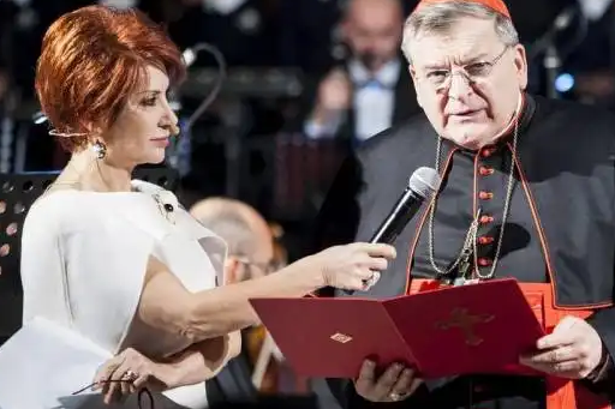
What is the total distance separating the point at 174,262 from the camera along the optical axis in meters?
6.80

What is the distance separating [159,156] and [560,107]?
1010 millimetres

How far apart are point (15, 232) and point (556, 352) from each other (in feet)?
4.84

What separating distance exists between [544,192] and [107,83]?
1.05 m

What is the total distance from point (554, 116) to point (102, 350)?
1.21 m

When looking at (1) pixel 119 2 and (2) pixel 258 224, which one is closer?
(2) pixel 258 224

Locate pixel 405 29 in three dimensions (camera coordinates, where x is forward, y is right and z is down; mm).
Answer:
(7115, 214, -383)

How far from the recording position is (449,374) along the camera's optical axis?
6737mm

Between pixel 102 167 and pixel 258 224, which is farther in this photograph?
pixel 258 224

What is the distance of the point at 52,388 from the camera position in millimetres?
6805

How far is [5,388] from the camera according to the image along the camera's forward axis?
6.81 meters

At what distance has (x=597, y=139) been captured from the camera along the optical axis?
7158 mm

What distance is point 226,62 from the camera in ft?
56.8

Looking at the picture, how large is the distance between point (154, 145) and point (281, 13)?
10.8 m

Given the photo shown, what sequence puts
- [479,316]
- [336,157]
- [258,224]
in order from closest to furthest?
1. [479,316]
2. [258,224]
3. [336,157]

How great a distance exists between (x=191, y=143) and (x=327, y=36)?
2.61m

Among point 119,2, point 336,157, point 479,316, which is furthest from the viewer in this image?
point 119,2

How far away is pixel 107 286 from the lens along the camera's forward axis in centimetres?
665

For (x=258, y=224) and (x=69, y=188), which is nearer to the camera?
(x=69, y=188)

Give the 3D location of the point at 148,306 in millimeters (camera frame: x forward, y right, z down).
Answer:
(6658, -325, 209)

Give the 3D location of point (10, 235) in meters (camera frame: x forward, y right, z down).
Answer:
(7.33, -0.67, 0.07)

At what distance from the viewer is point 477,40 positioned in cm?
686

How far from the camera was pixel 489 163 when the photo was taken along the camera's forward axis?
7.23 metres
